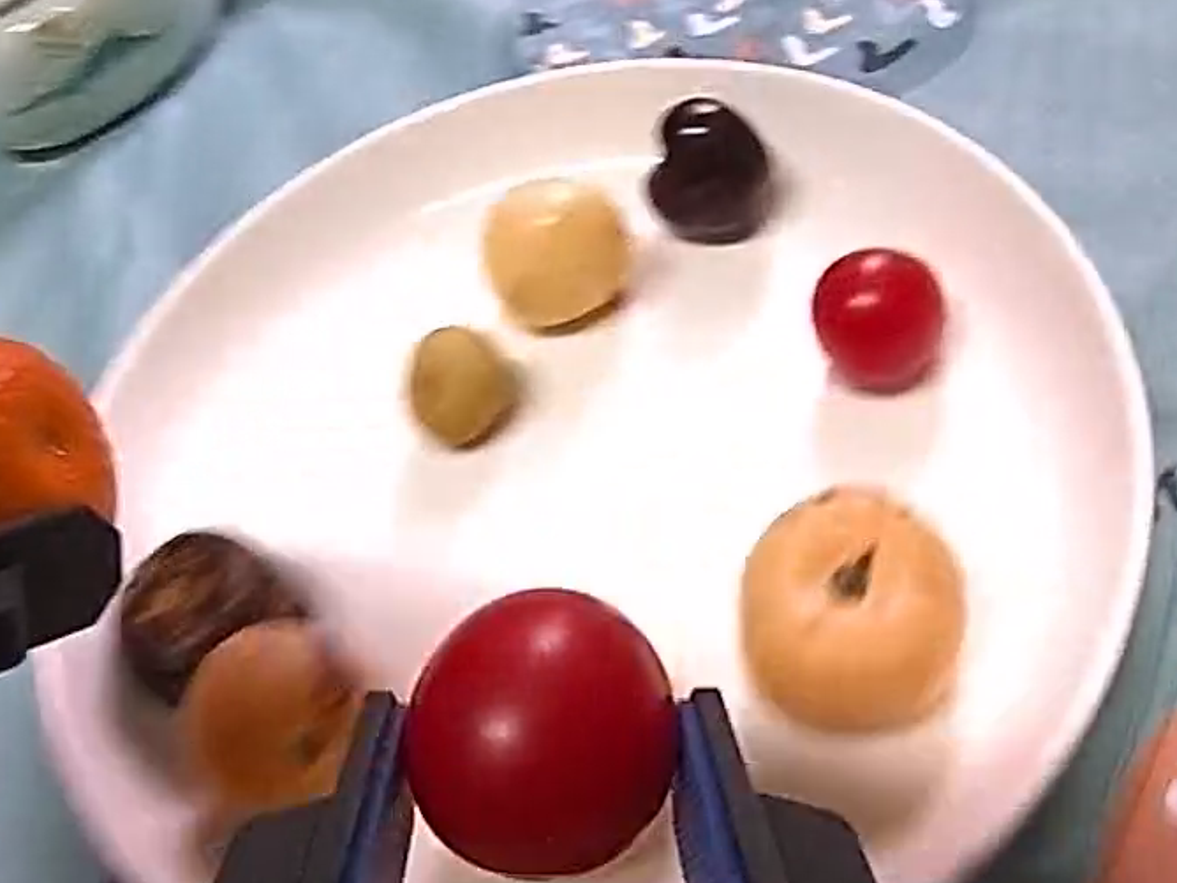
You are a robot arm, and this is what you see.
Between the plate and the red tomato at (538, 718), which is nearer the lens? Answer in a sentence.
The closer one is the red tomato.
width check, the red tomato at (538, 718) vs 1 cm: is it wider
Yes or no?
Yes
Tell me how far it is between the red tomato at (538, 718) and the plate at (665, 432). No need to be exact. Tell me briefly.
Just about 15 cm.
